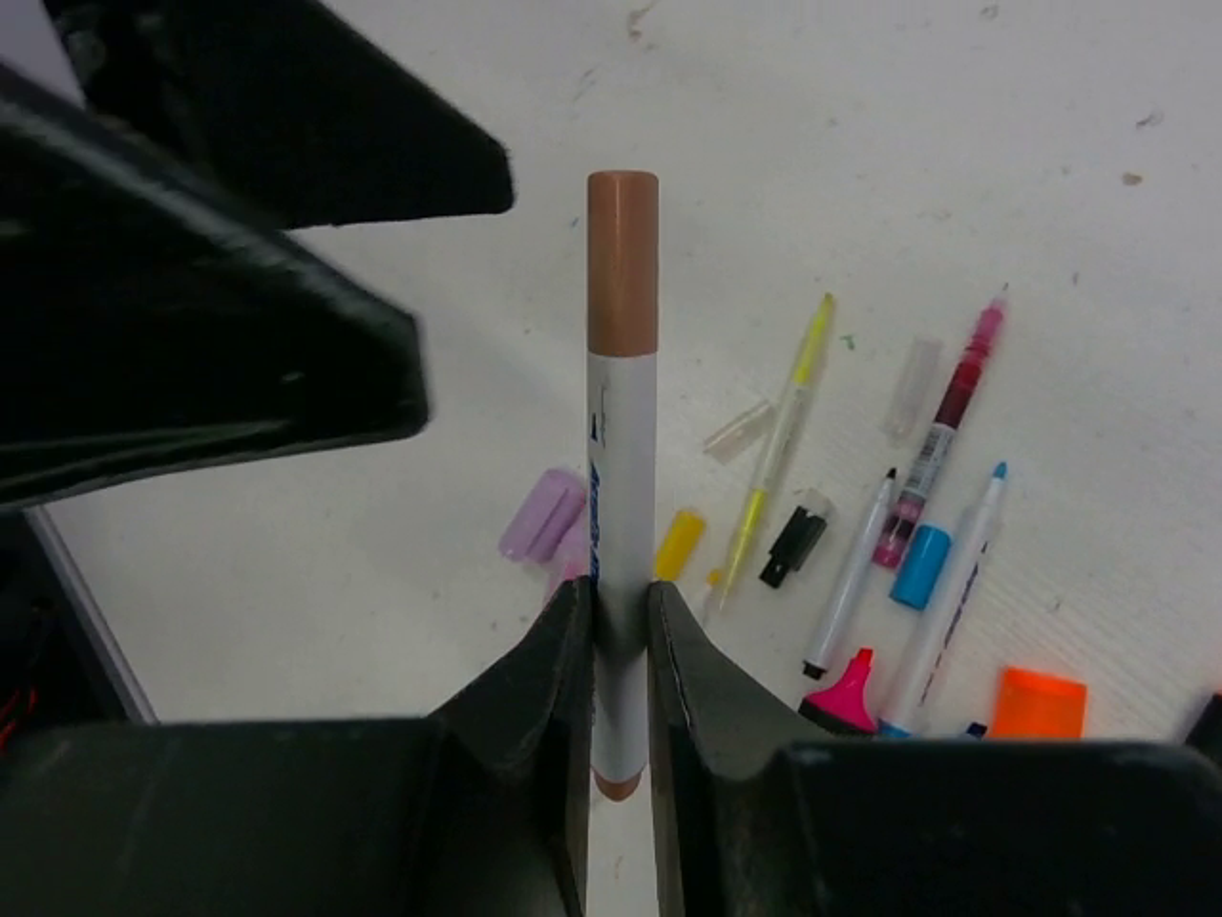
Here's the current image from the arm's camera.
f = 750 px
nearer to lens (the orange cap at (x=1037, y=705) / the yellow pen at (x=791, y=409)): the orange cap
